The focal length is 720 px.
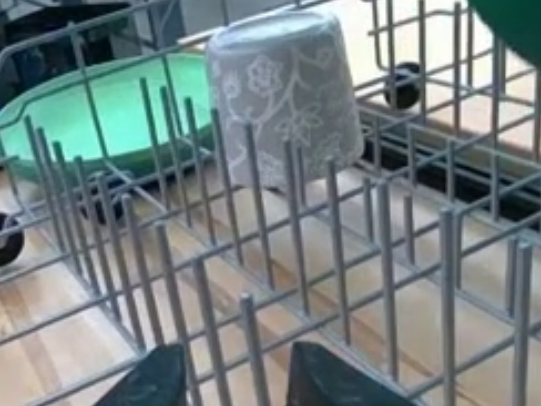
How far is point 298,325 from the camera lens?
1.378 feet

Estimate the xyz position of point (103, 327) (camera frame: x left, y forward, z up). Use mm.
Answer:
(108, 445, -79)

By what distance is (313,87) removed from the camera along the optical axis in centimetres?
39.7

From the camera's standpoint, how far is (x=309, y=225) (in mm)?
523

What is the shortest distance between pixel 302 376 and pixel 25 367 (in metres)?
0.36

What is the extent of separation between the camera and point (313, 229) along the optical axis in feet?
1.69

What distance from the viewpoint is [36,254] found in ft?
1.77

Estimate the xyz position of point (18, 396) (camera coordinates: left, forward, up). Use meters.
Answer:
(0.145, 0.391, -0.111)

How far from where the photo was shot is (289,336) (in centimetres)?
40.0

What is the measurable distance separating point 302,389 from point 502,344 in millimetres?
300

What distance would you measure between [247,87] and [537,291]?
200mm

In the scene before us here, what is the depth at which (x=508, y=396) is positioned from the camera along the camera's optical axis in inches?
13.88

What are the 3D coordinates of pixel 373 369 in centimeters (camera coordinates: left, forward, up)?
(-5.2, 37.6, -8.7)

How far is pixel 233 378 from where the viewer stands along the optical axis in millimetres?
385

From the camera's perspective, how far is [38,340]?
0.44 m
